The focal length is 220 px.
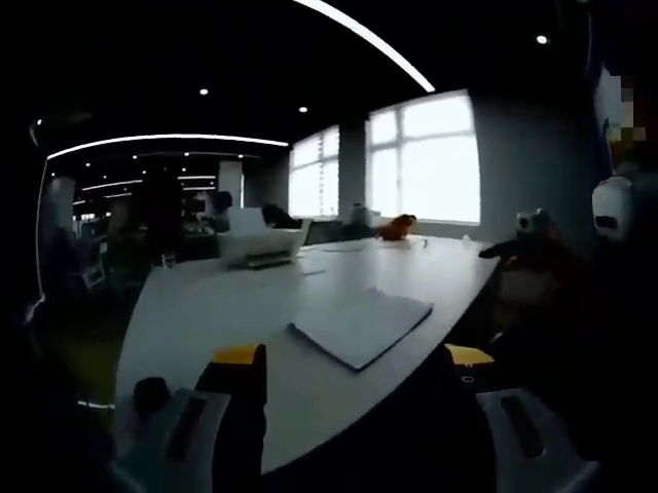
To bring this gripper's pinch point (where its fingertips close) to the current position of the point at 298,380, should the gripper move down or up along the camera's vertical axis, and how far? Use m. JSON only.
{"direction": "down", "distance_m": 0.143}

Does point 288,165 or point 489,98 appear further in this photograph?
point 288,165

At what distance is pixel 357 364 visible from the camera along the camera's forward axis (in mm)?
305

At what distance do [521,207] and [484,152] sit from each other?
0.757m

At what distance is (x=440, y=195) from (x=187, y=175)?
650.2 cm

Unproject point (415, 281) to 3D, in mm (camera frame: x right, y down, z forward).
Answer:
(236, 124, 725)

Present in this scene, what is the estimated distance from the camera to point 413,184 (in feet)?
8.989

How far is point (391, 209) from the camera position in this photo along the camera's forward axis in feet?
10.036

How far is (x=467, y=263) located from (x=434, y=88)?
2.260 metres

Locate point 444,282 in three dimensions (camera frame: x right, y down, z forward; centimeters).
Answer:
(34.0, 12.9, 70.5)

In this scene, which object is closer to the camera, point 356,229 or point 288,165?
point 356,229

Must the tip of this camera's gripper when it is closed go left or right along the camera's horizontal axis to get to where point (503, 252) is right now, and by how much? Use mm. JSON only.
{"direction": "right", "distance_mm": 372}

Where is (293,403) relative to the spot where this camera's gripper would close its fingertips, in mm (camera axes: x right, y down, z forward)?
(-67, 150, 94)

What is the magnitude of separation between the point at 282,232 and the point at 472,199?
216.7cm

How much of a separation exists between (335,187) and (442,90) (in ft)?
7.920

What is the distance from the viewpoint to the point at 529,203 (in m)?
1.666

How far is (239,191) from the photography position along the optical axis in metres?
5.317

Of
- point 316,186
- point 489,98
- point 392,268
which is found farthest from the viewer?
point 316,186

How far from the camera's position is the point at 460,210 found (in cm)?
232.8

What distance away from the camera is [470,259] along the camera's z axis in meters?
1.083

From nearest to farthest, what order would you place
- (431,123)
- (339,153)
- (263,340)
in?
(263,340)
(431,123)
(339,153)

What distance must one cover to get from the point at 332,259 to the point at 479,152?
2.167 meters

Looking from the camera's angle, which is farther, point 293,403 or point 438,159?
point 438,159

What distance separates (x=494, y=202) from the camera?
198.7 centimetres

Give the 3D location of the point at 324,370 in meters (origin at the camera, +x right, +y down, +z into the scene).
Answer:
(-0.036, 0.190, 0.293)

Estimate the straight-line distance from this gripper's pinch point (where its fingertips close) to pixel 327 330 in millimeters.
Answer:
315

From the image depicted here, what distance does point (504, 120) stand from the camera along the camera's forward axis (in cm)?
168.3
